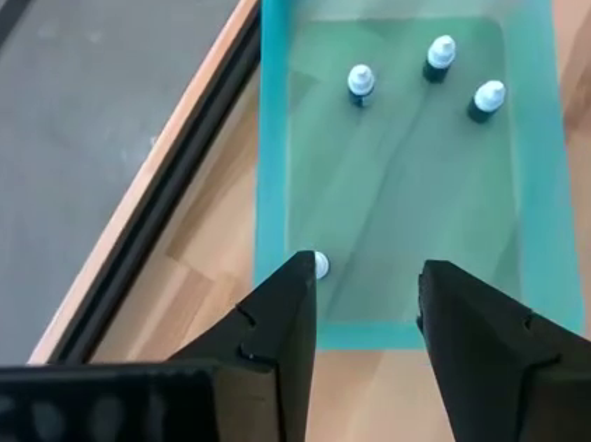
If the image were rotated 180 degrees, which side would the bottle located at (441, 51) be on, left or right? Left
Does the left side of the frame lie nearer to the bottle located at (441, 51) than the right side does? No
